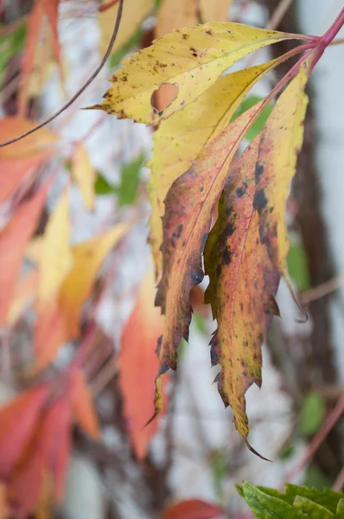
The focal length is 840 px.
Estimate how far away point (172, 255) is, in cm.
25.3
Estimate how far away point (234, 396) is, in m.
0.228
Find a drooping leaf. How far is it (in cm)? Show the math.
Position in the image: (192, 233)
Opposite edges: (156, 404), (251, 108)
Size in the image = √((251 - 156)² + (404 - 108)²) = 311 px
Actual size ≈ 9.1 cm
Depth = focal length · actual size / size in the image = 840 · 9.1 / 311 = 24.6 cm
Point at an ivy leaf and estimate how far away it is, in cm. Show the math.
Position in the image: (240, 286)
Opposite edges: (238, 429), (256, 138)
Size in the image = √((256 - 238)² + (429 - 138)²) = 292 px
Actual size ≈ 8.1 cm
Depth = focal length · actual size / size in the image = 840 · 8.1 / 292 = 23.3 cm
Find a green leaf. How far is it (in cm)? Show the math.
Position in the image: (269, 504)
Opposite edges: (244, 493), (303, 518)
Size in the image = √((303 - 244)² + (518 - 493)²) = 64 px
Actual size ≈ 1.8 cm
Depth = focal length · actual size / size in the image = 840 · 1.8 / 64 = 23.6 cm
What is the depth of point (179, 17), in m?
0.351
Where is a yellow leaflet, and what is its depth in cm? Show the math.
Position in the image: (279, 164)
Opposite edges: (281, 273), (305, 60)
Size in the image = √((305 - 281)² + (273 - 60)²) = 214 px
Actual size ≈ 5.6 cm
Depth = focal length · actual size / size in the image = 840 · 5.6 / 214 = 22.0 cm
